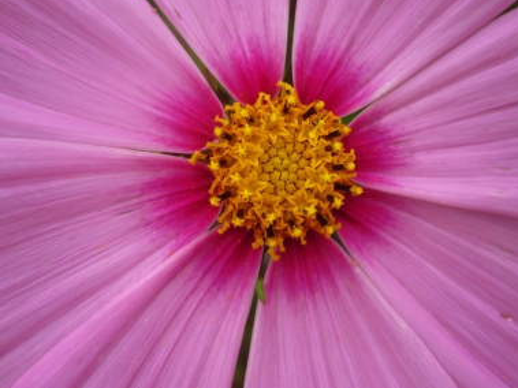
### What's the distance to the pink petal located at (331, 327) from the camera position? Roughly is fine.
3 inches

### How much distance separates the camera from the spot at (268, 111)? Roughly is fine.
3 inches

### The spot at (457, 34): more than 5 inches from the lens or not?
No

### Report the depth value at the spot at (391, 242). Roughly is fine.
3 inches

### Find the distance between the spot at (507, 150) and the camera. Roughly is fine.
3 inches

